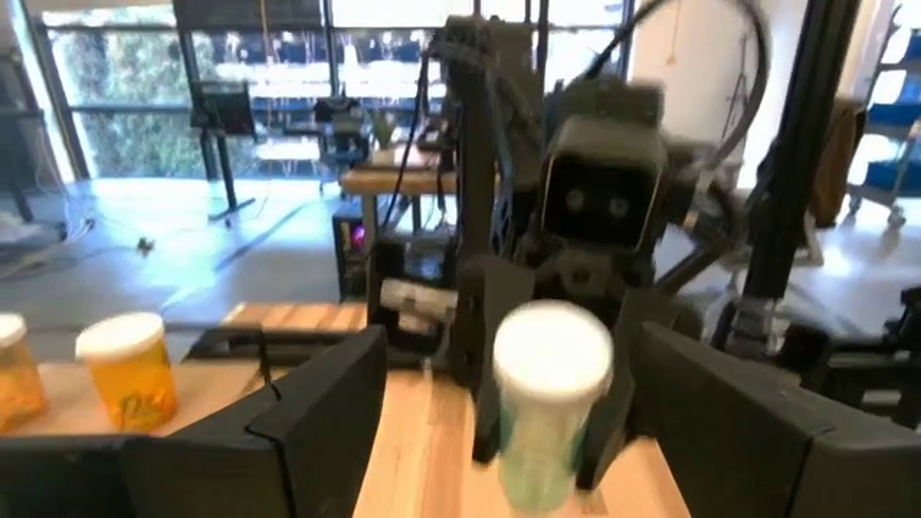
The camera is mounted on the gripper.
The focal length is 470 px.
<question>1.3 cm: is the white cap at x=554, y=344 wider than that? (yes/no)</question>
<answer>Yes</answer>
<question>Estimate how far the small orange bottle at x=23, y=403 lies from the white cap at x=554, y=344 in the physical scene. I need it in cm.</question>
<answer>37.5 cm</answer>
